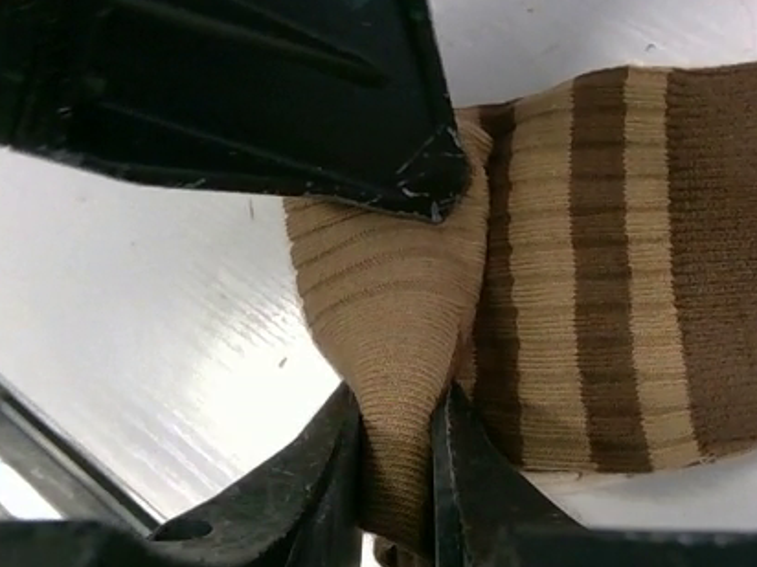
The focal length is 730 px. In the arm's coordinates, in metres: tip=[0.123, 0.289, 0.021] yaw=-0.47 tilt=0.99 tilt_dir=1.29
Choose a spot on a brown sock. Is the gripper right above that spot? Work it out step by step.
Brown sock: pixel (689, 276)
Where the gripper would land: (425, 397)
Error right in the picture ≈ 0.056 m
Error up in the picture ≈ 0.024 m
Picture right, in the arm's axes = (cos(yaw), sin(yaw)) = (cos(-0.47), sin(-0.47)) = (0.892, -0.453)
Picture up, in the arm's axes = (-sin(yaw), cos(yaw)) = (0.453, 0.892)
Move = error right × picture right + error up × picture up = 0.056 × (0.892, -0.453) + 0.024 × (0.453, 0.892) = (0.061, -0.004) m
New position = tip + move = (0.123, 0.289) + (0.061, -0.004) = (0.184, 0.285) m
Length of the move = √(0.061² + (-0.004)²) = 0.061 m
Lined up (within 0.02 m)? 0.061 ≥ 0.02, so no
